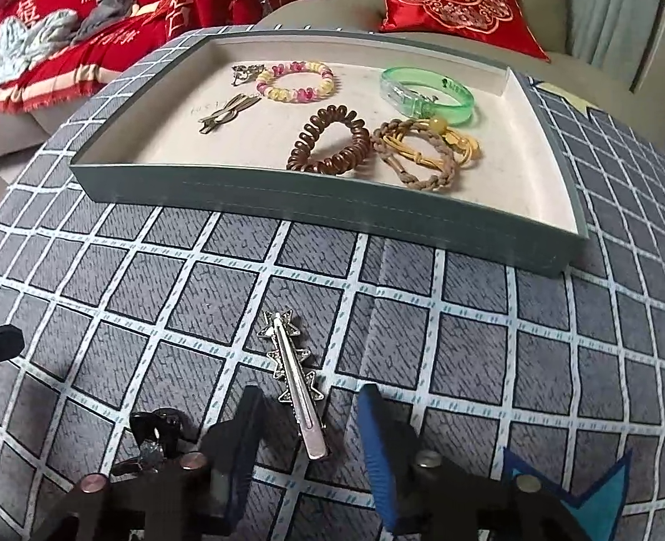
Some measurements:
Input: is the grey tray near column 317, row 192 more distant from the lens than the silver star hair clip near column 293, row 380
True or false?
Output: True
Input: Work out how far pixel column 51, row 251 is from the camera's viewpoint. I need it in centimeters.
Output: 16.5cm
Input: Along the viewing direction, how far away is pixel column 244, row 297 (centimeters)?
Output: 14.8cm
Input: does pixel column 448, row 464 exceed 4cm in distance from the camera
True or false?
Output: True
